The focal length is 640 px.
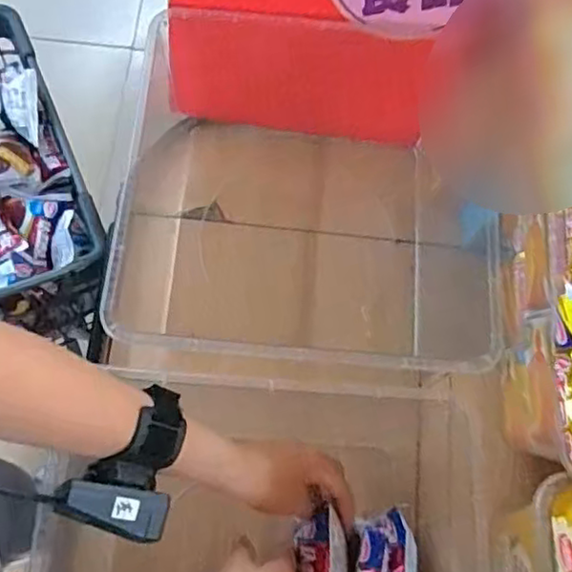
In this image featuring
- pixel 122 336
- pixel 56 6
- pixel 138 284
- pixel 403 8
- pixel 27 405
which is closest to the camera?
pixel 27 405

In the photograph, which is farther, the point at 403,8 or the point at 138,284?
the point at 138,284

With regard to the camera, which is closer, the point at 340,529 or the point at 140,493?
the point at 140,493

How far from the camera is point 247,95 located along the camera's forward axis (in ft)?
2.17

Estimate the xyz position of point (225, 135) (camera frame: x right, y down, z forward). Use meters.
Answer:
(-0.066, -0.163, 0.691)

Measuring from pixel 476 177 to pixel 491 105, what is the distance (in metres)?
0.08

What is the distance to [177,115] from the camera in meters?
0.67

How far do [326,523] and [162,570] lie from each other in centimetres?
15.6

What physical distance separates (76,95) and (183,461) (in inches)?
52.88

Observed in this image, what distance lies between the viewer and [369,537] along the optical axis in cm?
50.6

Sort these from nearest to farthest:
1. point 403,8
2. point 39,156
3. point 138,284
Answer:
point 403,8, point 138,284, point 39,156

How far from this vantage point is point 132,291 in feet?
2.08

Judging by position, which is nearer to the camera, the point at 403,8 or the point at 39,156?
the point at 403,8

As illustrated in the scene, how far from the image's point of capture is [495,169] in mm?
695

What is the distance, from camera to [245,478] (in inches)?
18.15

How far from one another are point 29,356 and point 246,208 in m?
0.36

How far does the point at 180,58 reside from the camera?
611 millimetres

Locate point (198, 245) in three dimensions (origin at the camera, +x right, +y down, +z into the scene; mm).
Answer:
(-94, -42, 674)

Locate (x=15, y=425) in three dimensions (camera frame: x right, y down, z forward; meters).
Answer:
(-0.156, 0.080, 0.360)

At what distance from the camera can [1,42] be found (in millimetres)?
788

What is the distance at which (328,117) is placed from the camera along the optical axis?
694mm

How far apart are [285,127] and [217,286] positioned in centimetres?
18.8

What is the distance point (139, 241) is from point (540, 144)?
421 mm
